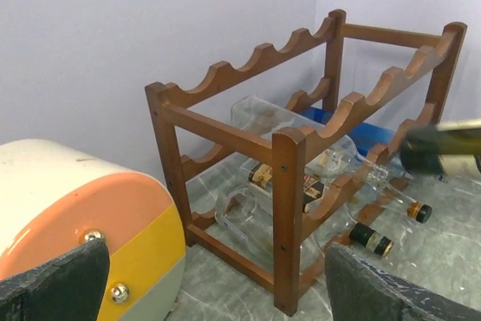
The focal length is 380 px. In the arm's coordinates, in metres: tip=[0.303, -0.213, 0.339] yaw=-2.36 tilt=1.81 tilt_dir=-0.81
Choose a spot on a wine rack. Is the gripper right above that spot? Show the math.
Wine rack: pixel (286, 151)
Spot straight below the gripper: below the image
Gap right in the image ≈ 0.049 m
Gap up in the image ≈ 0.195 m
Image right, in the arm's axes = (cos(yaw), sin(yaw)) = (cos(-2.36), sin(-2.36)) = (-0.710, -0.704)
Image up, in the arm's axes = (-sin(yaw), cos(yaw)) = (0.704, -0.710)
Move = gap right · image right + gap up · image up = 0.049 · (-0.710, -0.704) + 0.195 · (0.704, -0.710) = (0.102, -0.173) m
Target = tip + move = (0.303, -0.213) + (0.102, -0.173) = (0.405, -0.386) m
Length of the move = √(0.102² + (-0.173)²) = 0.201 m
Lined up (within 0.02 m)? 0.201 ≥ 0.02, so no
